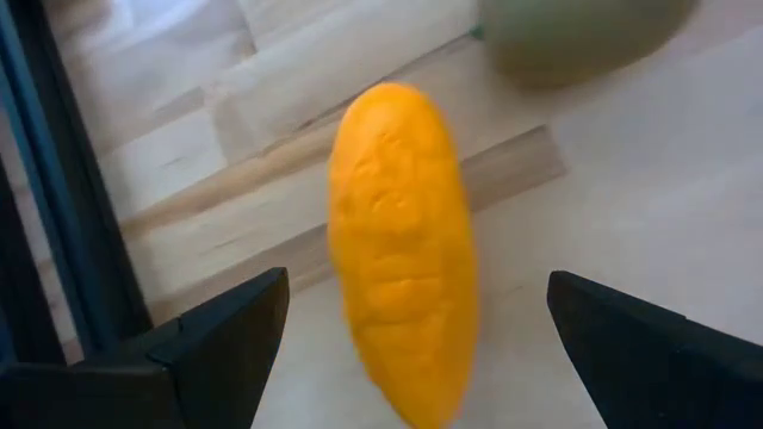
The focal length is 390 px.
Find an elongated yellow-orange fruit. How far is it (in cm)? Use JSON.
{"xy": [398, 210], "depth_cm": 11.1}
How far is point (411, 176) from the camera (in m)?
0.111
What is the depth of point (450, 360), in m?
0.117
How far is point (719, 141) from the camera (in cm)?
14.4
